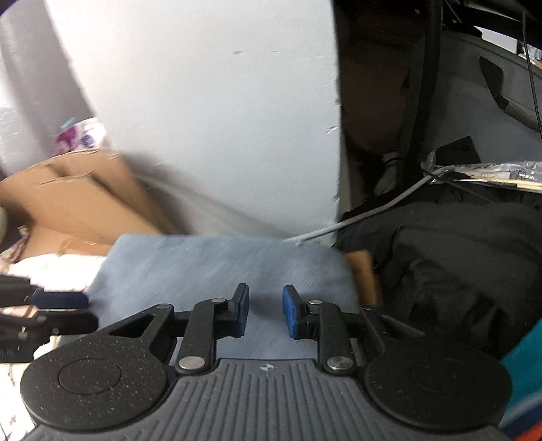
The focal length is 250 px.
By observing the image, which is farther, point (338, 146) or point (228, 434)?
point (338, 146)

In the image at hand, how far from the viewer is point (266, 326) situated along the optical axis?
0.139 metres

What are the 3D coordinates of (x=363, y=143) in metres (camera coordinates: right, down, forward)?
(0.180, -0.163, 0.432)

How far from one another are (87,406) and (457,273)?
0.656 feet

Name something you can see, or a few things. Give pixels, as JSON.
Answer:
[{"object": "white cable", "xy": [356, 219]}]

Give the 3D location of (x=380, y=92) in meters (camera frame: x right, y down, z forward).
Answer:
(0.191, -0.234, 0.352)

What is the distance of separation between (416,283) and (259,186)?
165 mm

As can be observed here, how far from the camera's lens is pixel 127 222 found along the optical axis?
0.269 m

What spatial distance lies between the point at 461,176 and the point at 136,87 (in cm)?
38.5

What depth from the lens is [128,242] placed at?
20.5 cm

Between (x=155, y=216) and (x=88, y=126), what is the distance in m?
0.210

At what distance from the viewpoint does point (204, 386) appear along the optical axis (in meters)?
0.048

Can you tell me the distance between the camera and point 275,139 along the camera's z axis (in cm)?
19.4

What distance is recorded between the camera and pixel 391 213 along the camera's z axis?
207 millimetres

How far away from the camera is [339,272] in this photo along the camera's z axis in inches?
7.21

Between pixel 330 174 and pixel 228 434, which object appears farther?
pixel 330 174

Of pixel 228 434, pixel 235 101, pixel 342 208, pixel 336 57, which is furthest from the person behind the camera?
pixel 342 208

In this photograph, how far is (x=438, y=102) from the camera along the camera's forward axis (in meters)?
0.262
